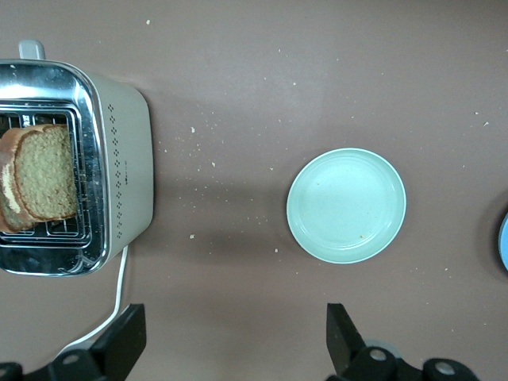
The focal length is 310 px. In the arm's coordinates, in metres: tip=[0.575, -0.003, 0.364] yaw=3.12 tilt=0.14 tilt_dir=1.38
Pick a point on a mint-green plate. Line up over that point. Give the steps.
Mint-green plate: at (346, 205)
Spot straight below the gripper: (255, 181)
Error right in the picture ≈ 0.156 m
Error up in the picture ≈ -0.043 m
Picture right, in the arm's axes = (cos(yaw), sin(yaw)) = (cos(3.12), sin(3.12)) = (-1.000, 0.022)
Picture up, in the arm's axes = (-sin(yaw), cos(yaw)) = (-0.022, -1.000)
Move = error right × picture right + error up × picture up = 0.156 × (-1.000, 0.022) + (-0.043) × (-0.022, -1.000) = (-0.155, 0.046) m
Target = tip + move = (0.575, -0.003) + (-0.155, 0.046) = (0.420, 0.043) m
Length of the move = √((-0.155)² + 0.046²) = 0.162 m
Lined up before moving (within 0.02 m)? 0.162 ≥ 0.02, so no
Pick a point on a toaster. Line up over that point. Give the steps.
Toaster: at (123, 178)
Spot straight below the gripper: (255, 181)
Error right in the picture ≈ -0.166 m
Error up in the picture ≈ 0.030 m
Picture right, in the arm's axes = (cos(yaw), sin(yaw)) = (cos(3.12), sin(3.12)) = (-1.000, 0.022)
Picture up, in the arm's axes = (-sin(yaw), cos(yaw)) = (-0.022, -1.000)
Move = error right × picture right + error up × picture up = -0.166 × (-1.000, 0.022) + 0.030 × (-0.022, -1.000) = (0.165, -0.034) m
Target = tip + move = (0.575, -0.003) + (0.165, -0.034) = (0.740, -0.037) m
Length of the move = √(0.165² + (-0.034)²) = 0.168 m
Lined up before moving (within 0.02 m)? 0.168 ≥ 0.02, so no
